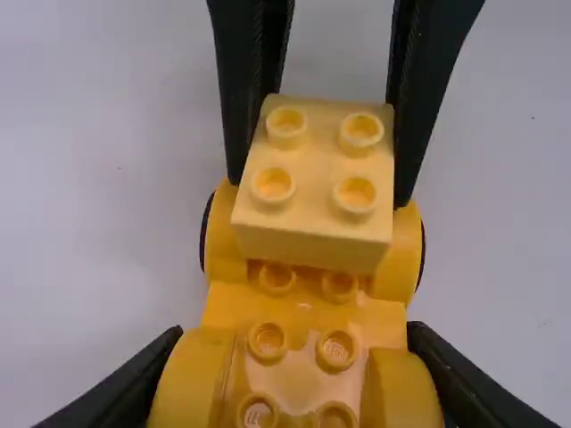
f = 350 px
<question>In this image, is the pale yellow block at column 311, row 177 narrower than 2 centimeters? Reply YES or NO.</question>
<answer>NO</answer>
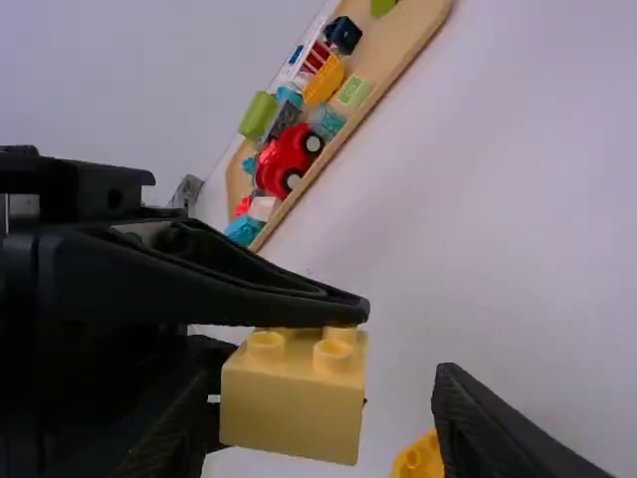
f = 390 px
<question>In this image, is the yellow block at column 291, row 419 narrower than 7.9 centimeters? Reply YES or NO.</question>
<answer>YES</answer>
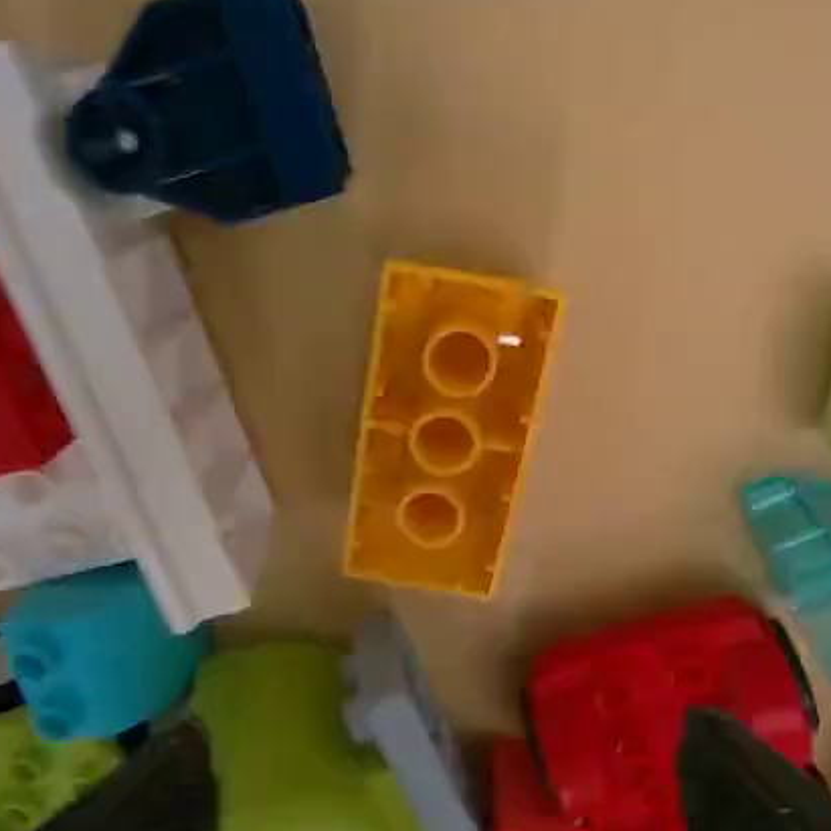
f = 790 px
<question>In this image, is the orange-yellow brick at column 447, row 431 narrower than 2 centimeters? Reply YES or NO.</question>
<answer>NO</answer>
